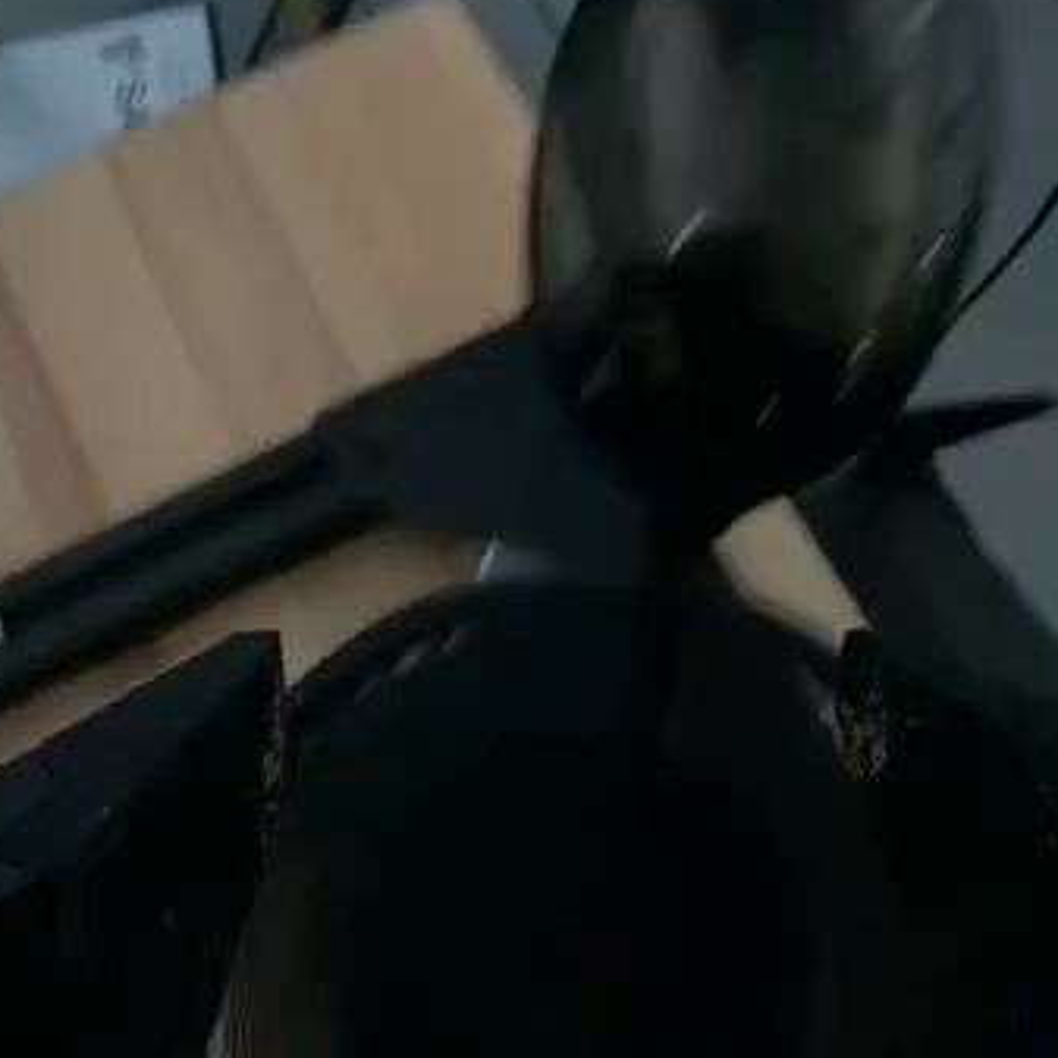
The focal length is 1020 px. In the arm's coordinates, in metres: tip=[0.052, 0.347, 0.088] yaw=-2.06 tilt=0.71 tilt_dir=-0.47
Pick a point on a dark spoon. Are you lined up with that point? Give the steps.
Dark spoon: pixel (761, 183)
Spot straight below the gripper: (550, 767)
Error right in the image ≈ 0.013 m
Error up in the image ≈ 0.033 m
Image right, in the arm's axes = (cos(yaw), sin(yaw)) = (cos(-2.06), sin(-2.06)) = (-0.470, -0.883)
Image up, in the arm's axes = (-sin(yaw), cos(yaw)) = (0.883, -0.470)
Move = error right × image right + error up × image up = 0.013 × (-0.470, -0.883) + 0.033 × (0.883, -0.470) = (0.023, -0.027) m
New position = tip + move = (0.052, 0.347) + (0.023, -0.027) = (0.075, 0.320) m
Length of the move = √(0.023² + (-0.027)²) = 0.035 m
Lined up (within 0.02 m)? 0.035 ≥ 0.02, so no
